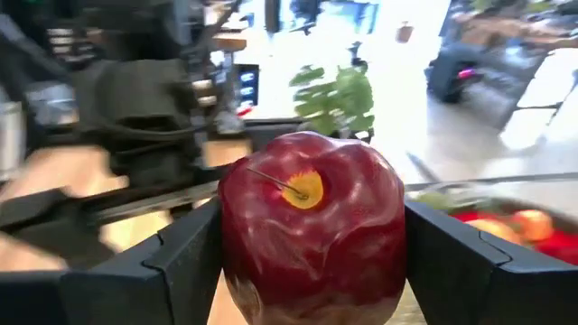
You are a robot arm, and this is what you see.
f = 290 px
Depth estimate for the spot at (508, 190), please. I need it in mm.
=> 2019 millimeters
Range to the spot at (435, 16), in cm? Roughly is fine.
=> 365 centimeters
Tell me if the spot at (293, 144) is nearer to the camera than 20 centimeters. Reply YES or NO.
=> YES
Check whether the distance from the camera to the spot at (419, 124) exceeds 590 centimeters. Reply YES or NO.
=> NO
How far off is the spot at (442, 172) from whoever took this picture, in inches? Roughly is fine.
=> 84 inches
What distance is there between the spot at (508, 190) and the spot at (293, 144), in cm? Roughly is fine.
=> 247 centimeters
